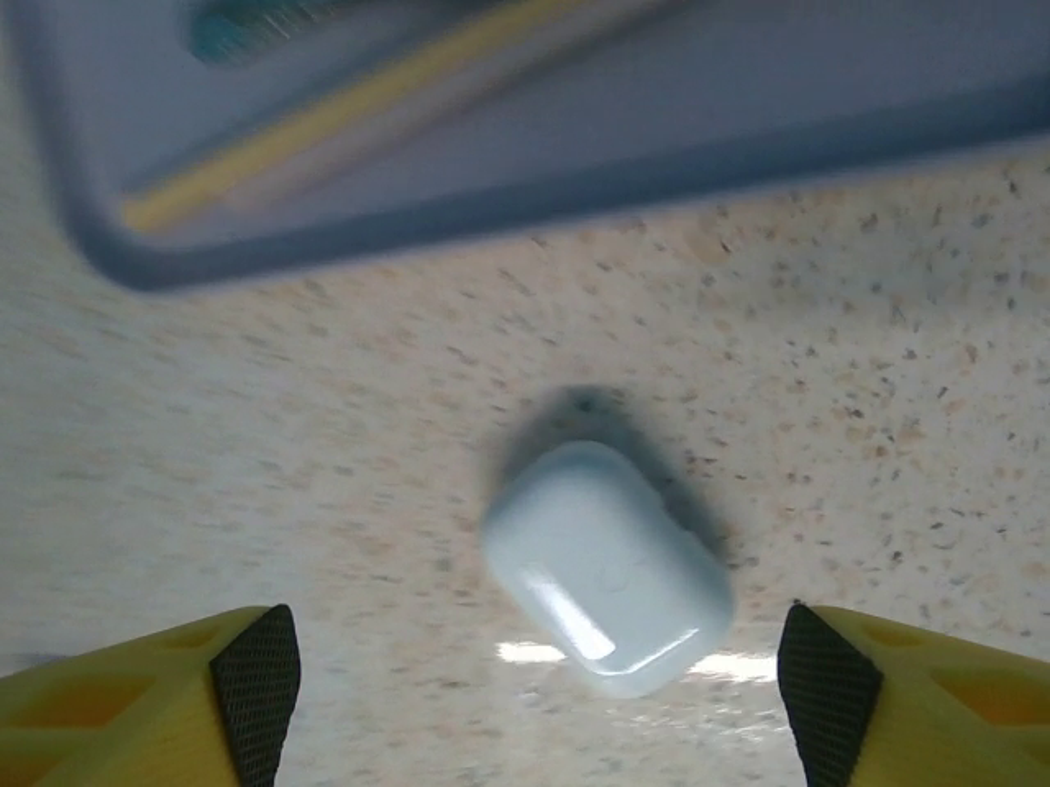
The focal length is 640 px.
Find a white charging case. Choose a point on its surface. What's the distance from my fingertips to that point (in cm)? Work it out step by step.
Where the fingertips would meet: pixel (536, 638), depth ≈ 9.3 cm
White charging case: pixel (625, 589), depth ≈ 14.3 cm
Ahead = object depth - fingertip depth = 14.3 - 9.3 = 5.0 cm
Right of the fingertips ≈ 2.0 cm
Down from the fingertips ≈ 0.7 cm
Total distance = sqrt(ahead^2 + right^2 + down^2) = sqrt(5.0^2 + 2.0^2 + 0.7^2) = 5.4 cm
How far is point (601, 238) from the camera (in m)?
0.15
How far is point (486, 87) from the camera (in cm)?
14.0
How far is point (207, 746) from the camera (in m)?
0.07
